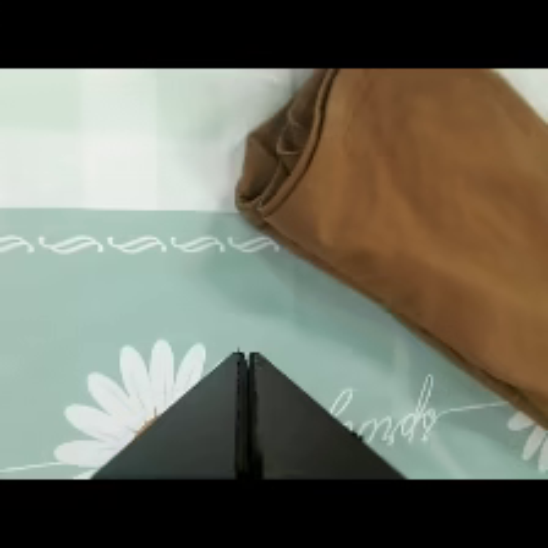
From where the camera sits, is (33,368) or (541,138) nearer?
(33,368)

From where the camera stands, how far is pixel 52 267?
0.987 ft

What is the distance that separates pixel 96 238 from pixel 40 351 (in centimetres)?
6.4

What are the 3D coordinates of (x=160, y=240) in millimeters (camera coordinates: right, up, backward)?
(-52, 23, -322)

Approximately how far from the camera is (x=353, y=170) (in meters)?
0.343

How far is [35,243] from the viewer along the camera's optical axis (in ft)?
0.976

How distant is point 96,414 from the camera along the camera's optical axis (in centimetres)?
31.1

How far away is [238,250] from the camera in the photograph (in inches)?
13.39

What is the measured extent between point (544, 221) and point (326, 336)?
0.182 meters

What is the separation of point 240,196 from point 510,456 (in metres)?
0.275

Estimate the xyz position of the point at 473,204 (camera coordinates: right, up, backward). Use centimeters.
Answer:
(14.3, 5.2, -38.5)

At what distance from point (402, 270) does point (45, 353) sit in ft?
0.682

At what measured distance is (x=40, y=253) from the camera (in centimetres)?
29.9

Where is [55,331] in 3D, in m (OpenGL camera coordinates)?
(-0.103, -0.025, -0.302)

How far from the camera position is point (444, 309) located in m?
0.370

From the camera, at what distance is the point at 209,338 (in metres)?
0.334

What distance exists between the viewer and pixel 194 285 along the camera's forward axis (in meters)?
0.330

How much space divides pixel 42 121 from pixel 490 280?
0.287 meters

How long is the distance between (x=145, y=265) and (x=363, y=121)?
0.511ft
